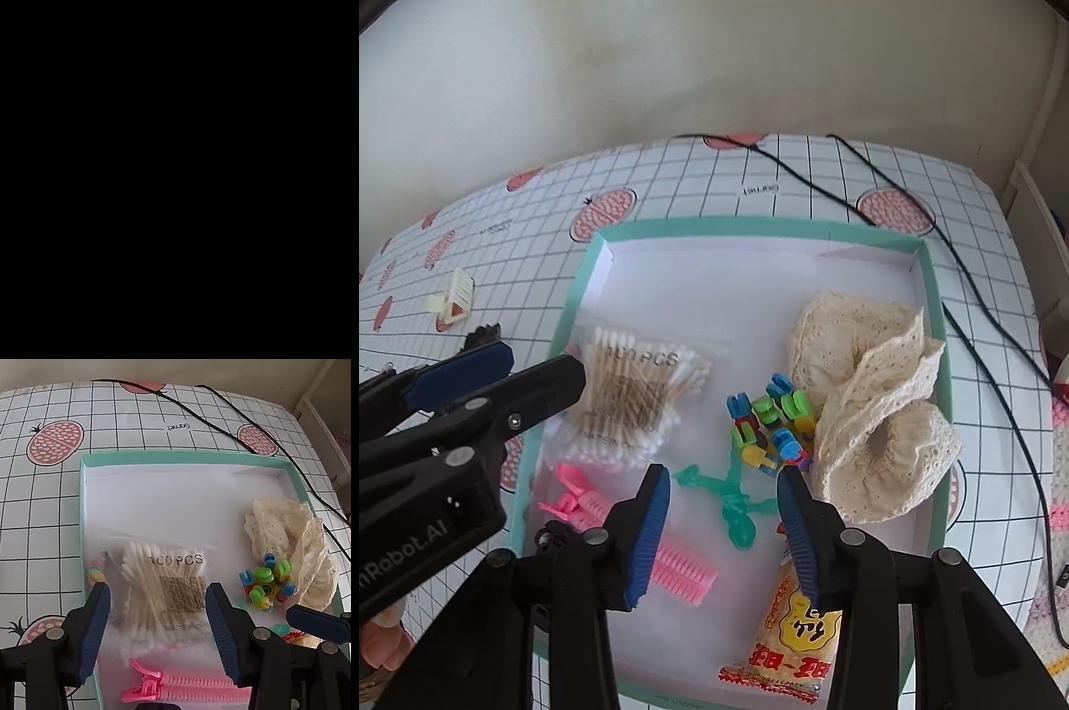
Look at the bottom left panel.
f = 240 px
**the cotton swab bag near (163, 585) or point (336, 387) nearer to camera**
cotton swab bag near (163, 585)

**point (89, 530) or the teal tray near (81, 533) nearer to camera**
teal tray near (81, 533)

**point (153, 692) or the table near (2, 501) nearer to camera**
point (153, 692)

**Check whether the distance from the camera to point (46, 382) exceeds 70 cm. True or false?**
false

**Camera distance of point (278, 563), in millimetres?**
175

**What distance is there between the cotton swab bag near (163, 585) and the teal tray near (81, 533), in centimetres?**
7.0

